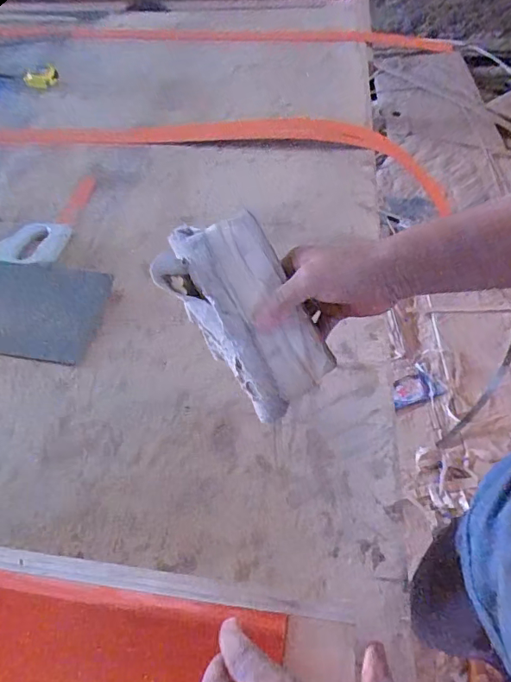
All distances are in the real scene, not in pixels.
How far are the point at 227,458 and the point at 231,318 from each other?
0.218 m

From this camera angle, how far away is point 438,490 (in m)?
1.281

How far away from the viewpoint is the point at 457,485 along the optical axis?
1.285 meters

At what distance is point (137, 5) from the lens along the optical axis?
156.7cm

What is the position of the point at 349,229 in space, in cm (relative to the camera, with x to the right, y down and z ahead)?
(16.2, -19.3, 84.3)

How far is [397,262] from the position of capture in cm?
41.1

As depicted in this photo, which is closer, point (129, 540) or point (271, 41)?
point (129, 540)

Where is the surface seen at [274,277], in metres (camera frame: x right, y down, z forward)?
(0.017, -0.058, 0.442)

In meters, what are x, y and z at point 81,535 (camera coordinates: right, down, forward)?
(-0.190, 0.212, 0.531)

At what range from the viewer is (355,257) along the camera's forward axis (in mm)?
421

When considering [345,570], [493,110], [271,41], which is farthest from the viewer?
[493,110]

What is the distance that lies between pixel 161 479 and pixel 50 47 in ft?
4.154

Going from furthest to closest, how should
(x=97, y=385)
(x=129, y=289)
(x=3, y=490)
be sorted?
(x=129, y=289)
(x=97, y=385)
(x=3, y=490)

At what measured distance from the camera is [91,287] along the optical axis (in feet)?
2.393

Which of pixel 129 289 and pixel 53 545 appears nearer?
pixel 53 545

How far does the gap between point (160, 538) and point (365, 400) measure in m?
0.293

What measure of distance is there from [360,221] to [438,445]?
81.6 centimetres

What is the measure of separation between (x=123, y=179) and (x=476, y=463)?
1.145 metres

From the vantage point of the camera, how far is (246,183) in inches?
36.38

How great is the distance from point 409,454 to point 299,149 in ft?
2.877

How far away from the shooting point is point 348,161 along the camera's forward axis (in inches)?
35.62

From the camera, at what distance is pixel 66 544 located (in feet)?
1.722

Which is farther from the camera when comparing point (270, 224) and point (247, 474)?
point (270, 224)
